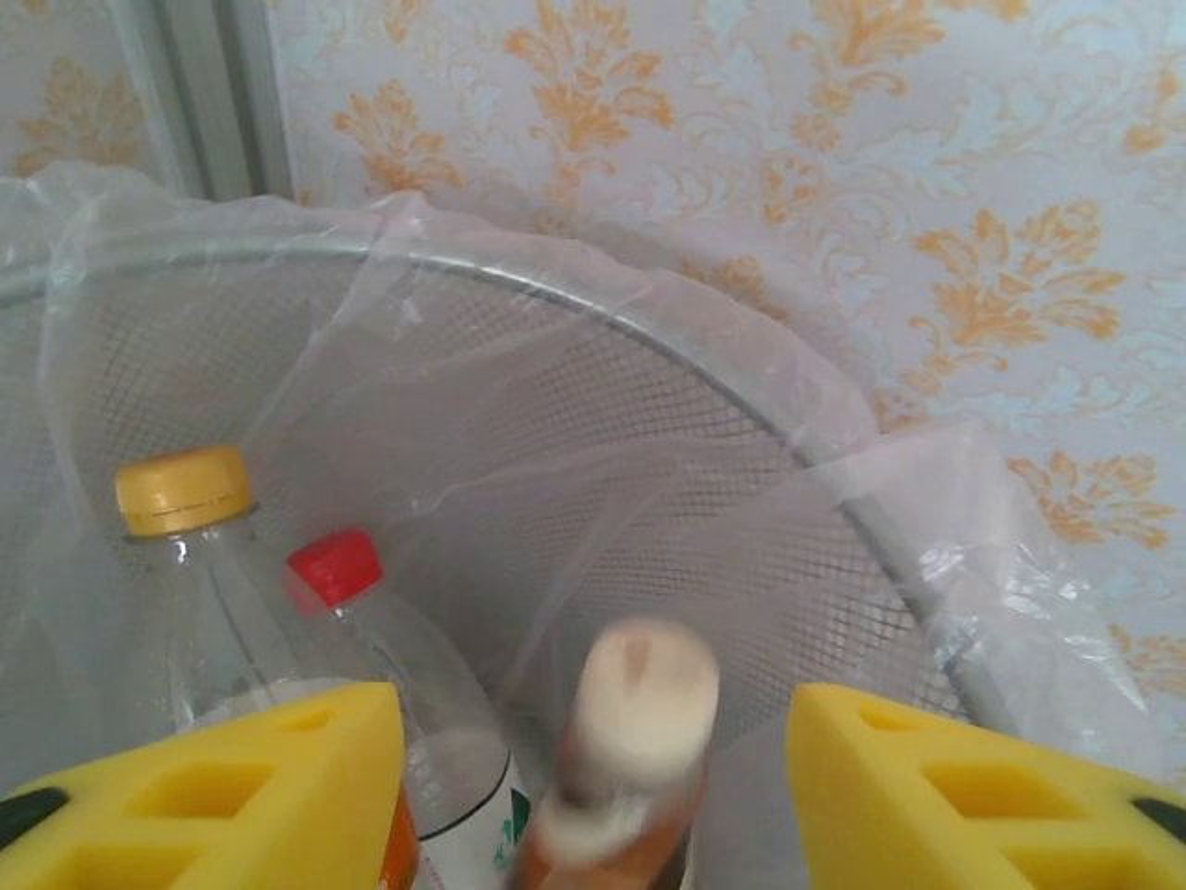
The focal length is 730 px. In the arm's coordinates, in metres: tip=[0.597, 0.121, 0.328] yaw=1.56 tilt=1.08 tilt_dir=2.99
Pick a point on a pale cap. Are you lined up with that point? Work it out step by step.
Pale cap: pixel (621, 744)
Spot straight below the gripper: (460, 866)
Offset right in the picture ≈ 0.015 m
Offset up in the picture ≈ 0.006 m
Picture right, in the arm's axes = (cos(yaw), sin(yaw)) = (cos(1.56), sin(1.56)) = (0.011, 1.000)
Picture up, in the arm's axes = (-sin(yaw), cos(yaw)) = (-1.000, 0.011)
Move = offset right * picture right + offset up * picture up = 0.015 * (0.011, 1.000) + 0.006 * (-1.000, 0.011) = (-0.006, 0.015) m
Target = tip + move = (0.597, 0.121) + (-0.006, 0.015) = (0.591, 0.136) m
Length of the move = sqrt((-0.006)^2 + 0.015^2) = 0.016 m
Lined up (within 0.02 m)? 0.016 < 0.02, so yes
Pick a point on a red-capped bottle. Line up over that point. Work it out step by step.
Red-capped bottle: pixel (332, 566)
Spot straight below the gripper: (460, 866)
Offset right in the picture ≈ -0.056 m
Offset up in the picture ≈ 0.083 m
Picture right, in the arm's axes = (cos(yaw), sin(yaw)) = (cos(1.56), sin(1.56)) = (0.011, 1.000)
Picture up, in the arm's axes = (-sin(yaw), cos(yaw)) = (-1.000, 0.011)
Move = offset right * picture right + offset up * picture up = -0.056 * (0.011, 1.000) + 0.083 * (-1.000, 0.011) = (-0.084, -0.055) m
Target = tip + move = (0.597, 0.121) + (-0.084, -0.055) = (0.513, 0.066) m
Length of the move = sqrt((-0.084)^2 + (-0.055)^2) = 0.100 m
Lined up before moving (within 0.02 m)? 0.100 >= 0.02, so no
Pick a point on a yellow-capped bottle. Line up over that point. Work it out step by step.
Yellow-capped bottle: pixel (184, 492)
Spot straight below the gripper: (460, 866)
Offset right in the picture ≈ -0.088 m
Offset up in the picture ≈ 0.073 m
Picture right, in the arm's axes = (cos(yaw), sin(yaw)) = (cos(1.56), sin(1.56)) = (0.011, 1.000)
Picture up, in the arm's axes = (-sin(yaw), cos(yaw)) = (-1.000, 0.011)
Move = offset right * picture right + offset up * picture up = -0.088 * (0.011, 1.000) + 0.073 * (-1.000, 0.011) = (-0.074, -0.087) m
Target = tip + move = (0.597, 0.121) + (-0.074, -0.087) = (0.523, 0.034) m
Length of the move = sqrt((-0.074)^2 + (-0.087)^2) = 0.114 m
Lined up before moving (within 0.02 m)? 0.114 >= 0.02, so no
